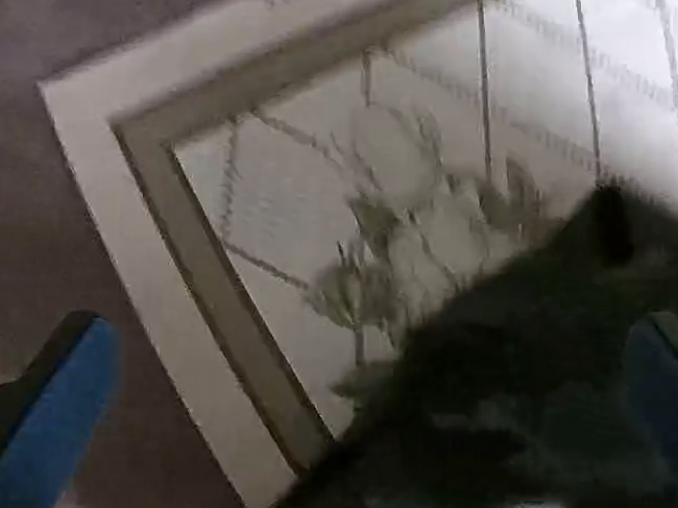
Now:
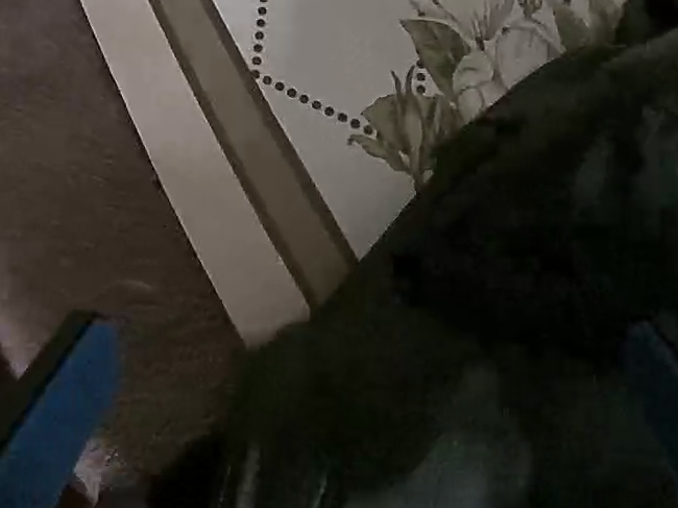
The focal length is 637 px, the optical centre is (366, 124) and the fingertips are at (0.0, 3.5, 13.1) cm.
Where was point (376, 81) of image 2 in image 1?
[323, 251]
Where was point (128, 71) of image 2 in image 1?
[116, 237]
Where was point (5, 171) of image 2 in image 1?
[8, 319]
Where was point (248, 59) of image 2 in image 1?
[218, 230]
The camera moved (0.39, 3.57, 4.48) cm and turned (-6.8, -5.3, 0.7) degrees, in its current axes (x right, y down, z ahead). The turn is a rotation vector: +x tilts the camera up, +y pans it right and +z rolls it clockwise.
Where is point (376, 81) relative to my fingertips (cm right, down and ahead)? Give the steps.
Same point in image 1: (323, 251)
Lens distortion: small
Corrected for the turn = (323, 251) rotated by (6.8, 5.3, -0.7) degrees = (383, 174)
Shift in y = 174 − 81 = 93 px
Pixels from centre = 174 − 124 = 50 px
Depth = (focal length × move down − pixels from centre × move ahead) / shift = (637 × 3.57 − 50 × 4.48) / 93 = (2274.09 − 224) / 93 = 2050.09 / 93 = 22.0 cm
Right of the camera = (x − centre x) × depth / focal length = (376 − 366) × 22.0 / 637 = 0.3 cm
Down from the camera = (y − centre y) × depth / focal length = (81 − 124) × 22.0 / 637 = -1.5 cm
Offset = (right, down, depth) − fingertips = (0.3, -1.5, 22.0) − (0.0, 3.5, 13.1) = (0.3, -5.0, 8.9) cm
Is that point where the fingertips would close? no
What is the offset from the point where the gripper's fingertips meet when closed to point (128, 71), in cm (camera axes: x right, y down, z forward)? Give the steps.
Same point in image 1: (116, 237)
Lens distortion: too large to triangulate
Estimated depth ≈ 21.2 cm
Right of the camera ≈ -8.3 cm
Down from the camera ≈ -1.9 cm
Offset = (right, down, depth) − fingertips = (-8.3, -1.9, 21.2) − (0.0, 3.5, 13.1) = (-8.3, -5.4, 8.1) cm
Is that point where the fingertips would close? no
